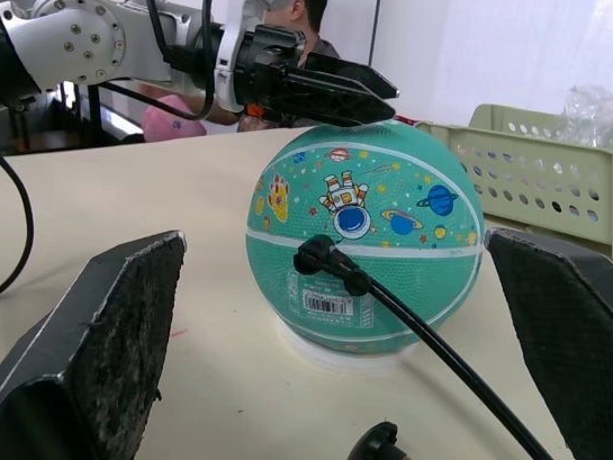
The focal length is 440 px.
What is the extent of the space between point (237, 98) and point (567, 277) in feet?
0.839

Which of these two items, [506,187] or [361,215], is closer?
[361,215]

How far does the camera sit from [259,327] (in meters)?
0.343

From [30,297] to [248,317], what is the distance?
0.180m

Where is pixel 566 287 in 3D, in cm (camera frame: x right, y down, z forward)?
(4.4, 1.0, 7.5)

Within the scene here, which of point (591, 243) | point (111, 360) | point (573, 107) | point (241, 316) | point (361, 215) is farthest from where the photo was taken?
point (573, 107)

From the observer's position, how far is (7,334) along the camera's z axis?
0.315 metres

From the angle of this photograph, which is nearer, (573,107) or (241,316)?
(241,316)

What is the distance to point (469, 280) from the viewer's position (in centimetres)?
28.7

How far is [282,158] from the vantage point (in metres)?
0.298

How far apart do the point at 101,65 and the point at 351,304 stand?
23.1 cm

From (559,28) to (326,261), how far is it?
2.520 feet

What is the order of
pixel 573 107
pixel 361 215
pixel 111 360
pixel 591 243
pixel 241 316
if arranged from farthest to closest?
1. pixel 573 107
2. pixel 591 243
3. pixel 241 316
4. pixel 361 215
5. pixel 111 360

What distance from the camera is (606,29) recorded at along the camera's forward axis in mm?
712

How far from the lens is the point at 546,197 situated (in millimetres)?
516

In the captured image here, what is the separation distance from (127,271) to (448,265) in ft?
0.764

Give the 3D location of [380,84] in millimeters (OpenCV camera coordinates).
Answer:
(53, -103, 311)

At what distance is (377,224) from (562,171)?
0.348 meters

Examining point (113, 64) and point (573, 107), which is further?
point (573, 107)

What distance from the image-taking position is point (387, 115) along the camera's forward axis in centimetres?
27.7

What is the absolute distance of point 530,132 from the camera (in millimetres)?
710

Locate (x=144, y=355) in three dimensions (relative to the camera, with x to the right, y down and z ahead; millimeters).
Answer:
(-28, 22, 76)

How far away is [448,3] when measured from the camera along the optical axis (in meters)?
0.891
